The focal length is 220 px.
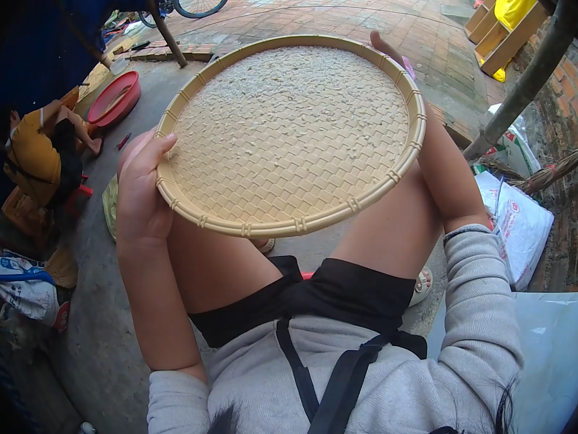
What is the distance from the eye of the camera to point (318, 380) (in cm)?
17.8

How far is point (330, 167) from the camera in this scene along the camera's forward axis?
165mm

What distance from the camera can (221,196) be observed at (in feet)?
0.573

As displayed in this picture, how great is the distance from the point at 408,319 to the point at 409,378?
0.559 metres

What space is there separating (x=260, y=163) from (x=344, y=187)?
70mm

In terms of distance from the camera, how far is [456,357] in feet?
0.440

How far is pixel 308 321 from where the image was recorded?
301 millimetres

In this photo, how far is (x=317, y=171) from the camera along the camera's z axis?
0.165m

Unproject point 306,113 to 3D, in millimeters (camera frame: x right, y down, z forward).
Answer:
(16, -95, 188)

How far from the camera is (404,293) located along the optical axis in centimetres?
33.6

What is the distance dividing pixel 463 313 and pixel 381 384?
0.119 metres

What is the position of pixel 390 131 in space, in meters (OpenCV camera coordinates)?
(0.087, -0.074, 0.167)

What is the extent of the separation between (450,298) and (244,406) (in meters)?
0.267

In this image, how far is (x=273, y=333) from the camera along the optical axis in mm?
263

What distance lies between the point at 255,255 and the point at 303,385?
234 mm

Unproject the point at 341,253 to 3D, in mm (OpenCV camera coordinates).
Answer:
(95, 66, 396)

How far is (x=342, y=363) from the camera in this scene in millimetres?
189
